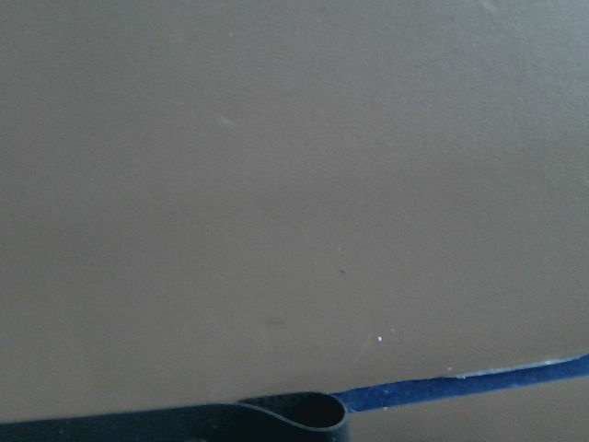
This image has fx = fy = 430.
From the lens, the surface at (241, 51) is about 0.140m away.
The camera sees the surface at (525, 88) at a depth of 0.142m.
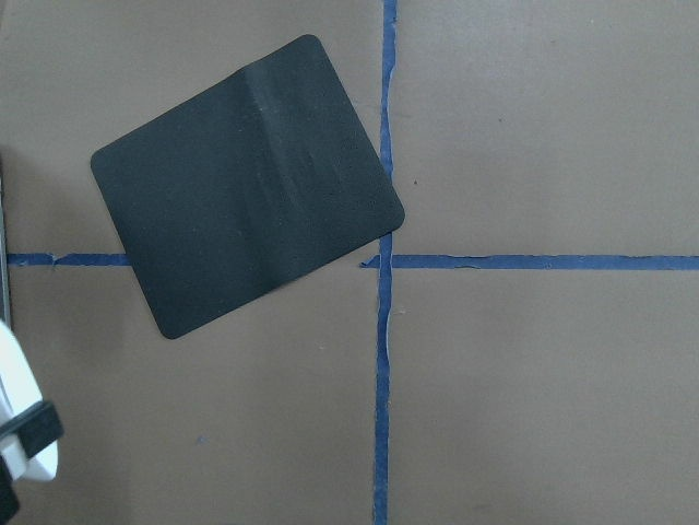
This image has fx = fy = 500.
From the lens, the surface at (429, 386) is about 0.362m away.
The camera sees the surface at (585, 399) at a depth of 0.345m.
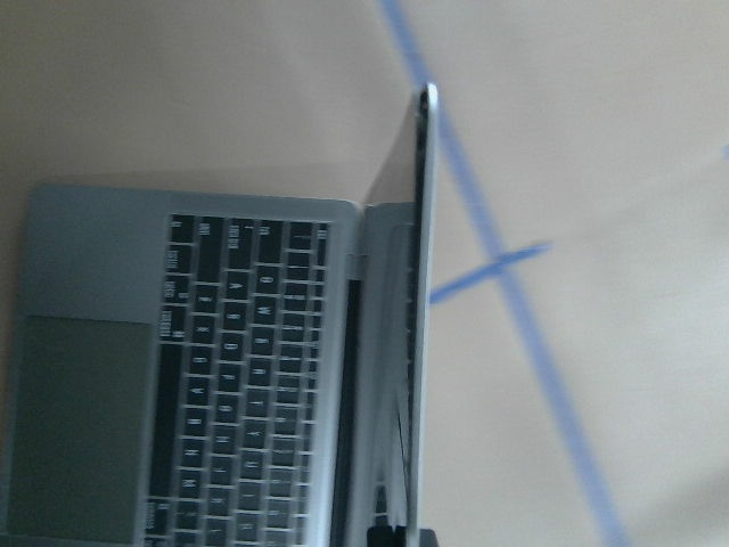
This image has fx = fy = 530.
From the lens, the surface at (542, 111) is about 0.381m away.
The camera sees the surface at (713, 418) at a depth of 0.395m.
